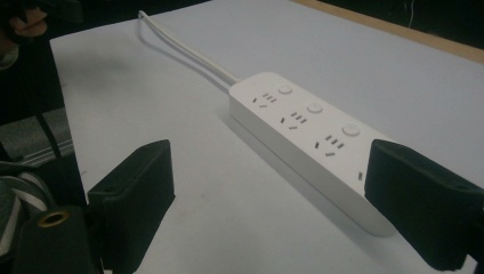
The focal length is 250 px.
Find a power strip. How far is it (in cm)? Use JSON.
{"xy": [320, 139], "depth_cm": 21.1}
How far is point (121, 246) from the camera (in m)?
0.06
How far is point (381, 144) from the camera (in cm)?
9.0
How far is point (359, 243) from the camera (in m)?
0.18
